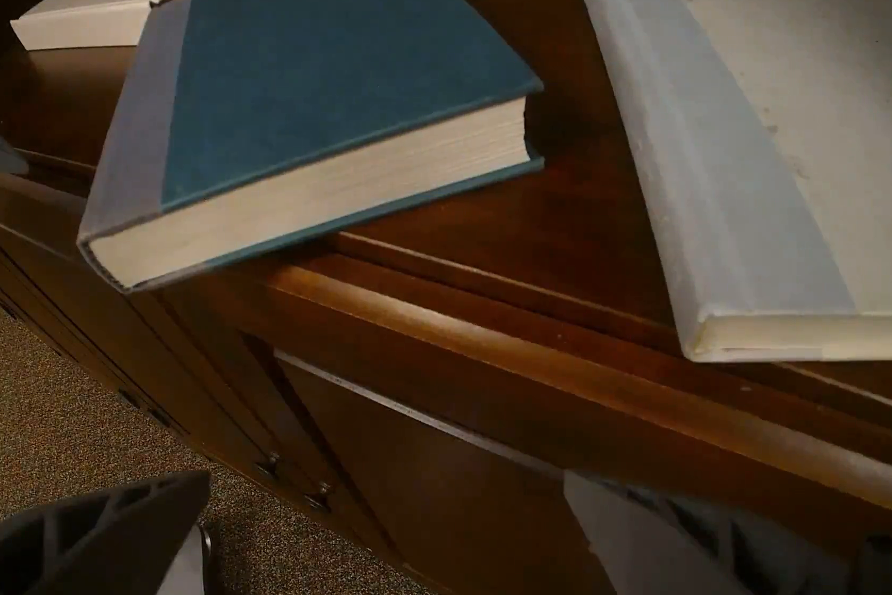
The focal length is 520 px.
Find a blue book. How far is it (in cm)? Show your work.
Location: (322, 91)
Edge pixels: (101, 158), (498, 36)
Apparent size = sqrt((498 - 101)^2 + (158 - 36)^2) = 415 px
True size: about 15.9 cm
Distance from the camera = focal length * true size / apparent size = 520 * 15.9 / 415 = 19.9 cm
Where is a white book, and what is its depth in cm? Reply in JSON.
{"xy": [104, 7], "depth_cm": 35.0}
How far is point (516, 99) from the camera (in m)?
0.160
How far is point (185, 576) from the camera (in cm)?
80.0
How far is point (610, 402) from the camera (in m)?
0.142
